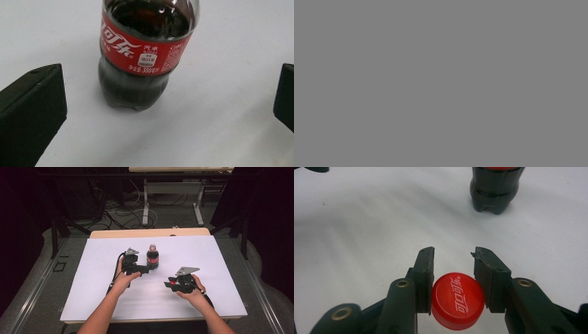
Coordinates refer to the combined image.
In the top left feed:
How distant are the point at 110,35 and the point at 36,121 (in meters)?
0.07

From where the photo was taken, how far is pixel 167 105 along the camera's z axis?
0.22 meters

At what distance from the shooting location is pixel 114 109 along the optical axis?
20.5 cm

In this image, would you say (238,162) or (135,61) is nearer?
(135,61)

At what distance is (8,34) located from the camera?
22.8 centimetres

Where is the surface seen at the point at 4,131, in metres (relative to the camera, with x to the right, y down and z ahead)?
(-0.039, 0.013, 0.063)

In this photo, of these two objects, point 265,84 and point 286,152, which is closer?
point 286,152

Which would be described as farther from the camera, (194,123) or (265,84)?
(265,84)

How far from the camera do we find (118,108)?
0.679ft

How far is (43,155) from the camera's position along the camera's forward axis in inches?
6.89

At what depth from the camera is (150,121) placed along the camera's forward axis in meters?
0.21

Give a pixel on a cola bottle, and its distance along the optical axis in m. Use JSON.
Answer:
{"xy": [145, 36], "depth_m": 0.124}

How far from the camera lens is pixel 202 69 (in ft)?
0.83

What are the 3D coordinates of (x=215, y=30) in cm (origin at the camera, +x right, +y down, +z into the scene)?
(9.2, -7.1, 29.4)

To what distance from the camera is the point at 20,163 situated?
70mm

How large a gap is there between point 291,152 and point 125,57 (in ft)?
0.63

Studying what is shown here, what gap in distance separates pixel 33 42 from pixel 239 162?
0.754 feet

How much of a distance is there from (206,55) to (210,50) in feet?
0.04
